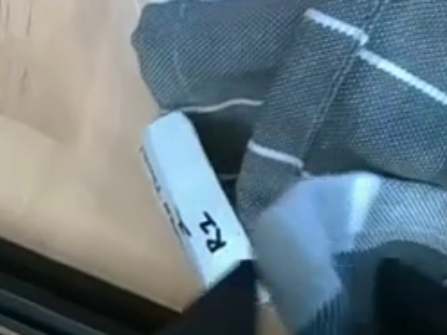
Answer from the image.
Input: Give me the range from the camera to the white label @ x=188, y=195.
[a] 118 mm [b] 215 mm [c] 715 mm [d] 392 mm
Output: [a] 118 mm
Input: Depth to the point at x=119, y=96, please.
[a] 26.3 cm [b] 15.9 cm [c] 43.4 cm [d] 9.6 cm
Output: [b] 15.9 cm
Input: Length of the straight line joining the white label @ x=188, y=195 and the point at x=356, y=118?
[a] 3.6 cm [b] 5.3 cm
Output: [a] 3.6 cm
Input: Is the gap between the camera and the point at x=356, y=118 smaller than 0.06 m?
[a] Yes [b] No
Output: [b] No
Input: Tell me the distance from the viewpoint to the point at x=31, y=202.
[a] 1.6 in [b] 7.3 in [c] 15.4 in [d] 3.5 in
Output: [b] 7.3 in
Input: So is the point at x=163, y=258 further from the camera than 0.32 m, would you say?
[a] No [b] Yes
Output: [a] No
